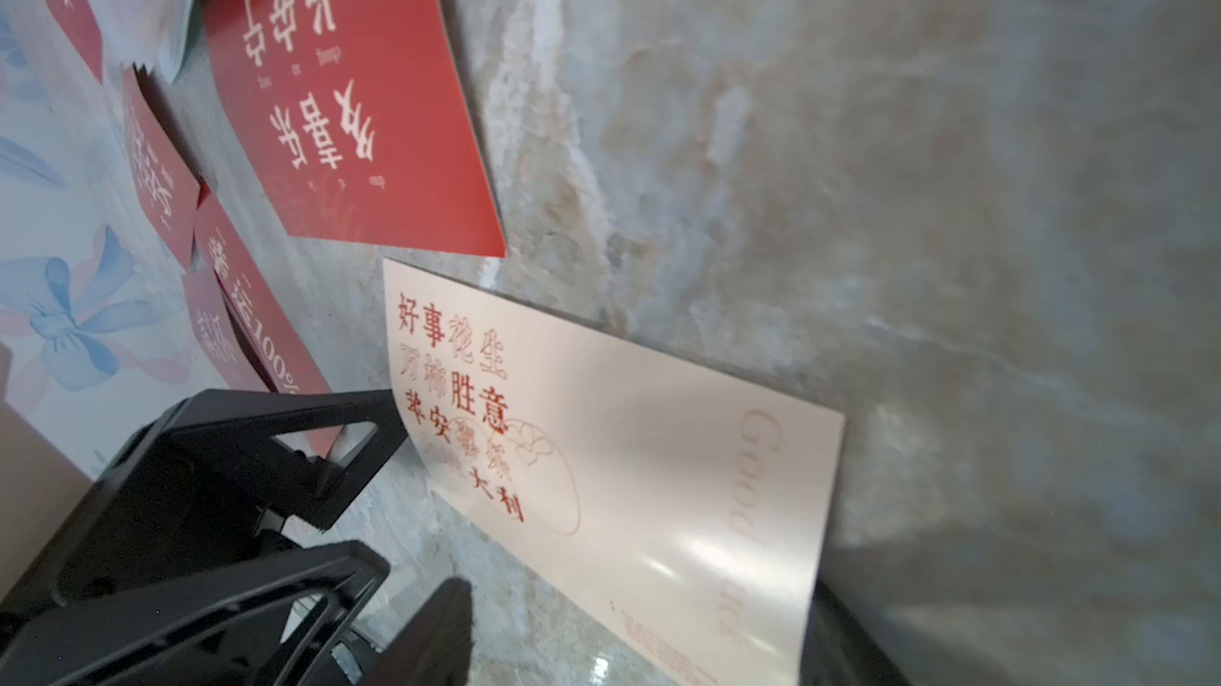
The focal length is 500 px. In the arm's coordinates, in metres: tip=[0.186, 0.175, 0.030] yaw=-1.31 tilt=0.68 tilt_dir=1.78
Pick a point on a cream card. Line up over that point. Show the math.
Cream card: at (644, 472)
Where the gripper would land: (700, 537)
Gap right in the picture: about -0.016 m
Gap up in the picture: about 0.007 m
Picture right, in the arm's axes = (cos(yaw), sin(yaw)) = (cos(-1.31), sin(-1.31)) = (0.258, -0.966)
Picture up, in the arm's axes = (-sin(yaw), cos(yaw)) = (0.966, 0.258)
Move = gap right * picture right + gap up * picture up = -0.016 * (0.258, -0.966) + 0.007 * (0.966, 0.258) = (0.003, 0.017) m
New position = tip + move = (0.186, 0.175) + (0.003, 0.017) = (0.189, 0.192) m
Length of the move = sqrt(0.003^2 + 0.017^2) = 0.017 m
Lined up before the move (within 0.02 m)? 0.017 < 0.02, so yes
